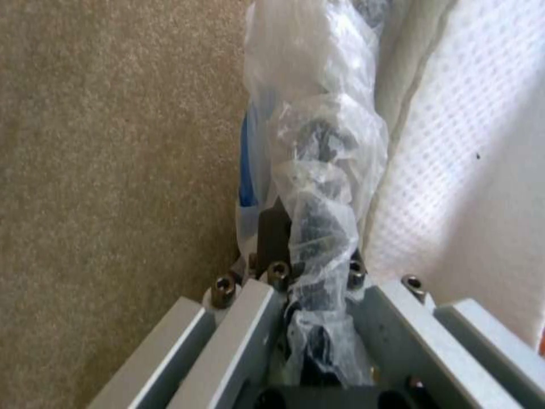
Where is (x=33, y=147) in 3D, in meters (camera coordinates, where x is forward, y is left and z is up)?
(0.298, 0.258, 0.048)

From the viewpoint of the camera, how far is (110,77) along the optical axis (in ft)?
1.059

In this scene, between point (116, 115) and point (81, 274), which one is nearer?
point (81, 274)

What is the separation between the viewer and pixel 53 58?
0.312 meters

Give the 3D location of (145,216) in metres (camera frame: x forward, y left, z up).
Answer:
(0.313, 0.143, -0.009)

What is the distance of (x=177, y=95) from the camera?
0.337 metres

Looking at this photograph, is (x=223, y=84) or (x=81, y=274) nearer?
(x=81, y=274)

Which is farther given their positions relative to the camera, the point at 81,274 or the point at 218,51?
the point at 218,51

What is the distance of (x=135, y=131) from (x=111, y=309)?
0.498 feet

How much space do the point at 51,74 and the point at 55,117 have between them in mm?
39

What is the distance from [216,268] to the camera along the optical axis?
1.063 feet

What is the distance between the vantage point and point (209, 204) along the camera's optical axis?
1.082 feet

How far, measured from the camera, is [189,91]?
340mm

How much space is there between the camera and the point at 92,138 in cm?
31.1

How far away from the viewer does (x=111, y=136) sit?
12.43 inches

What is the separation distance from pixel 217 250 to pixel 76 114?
0.197m

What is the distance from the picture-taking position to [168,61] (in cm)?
33.9

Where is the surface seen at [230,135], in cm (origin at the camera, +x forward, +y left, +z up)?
(34.4, 5.1, 6.6)

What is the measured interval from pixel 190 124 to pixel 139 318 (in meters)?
0.176

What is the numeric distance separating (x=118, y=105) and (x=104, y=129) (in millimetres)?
27

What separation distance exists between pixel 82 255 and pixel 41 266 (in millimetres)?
39
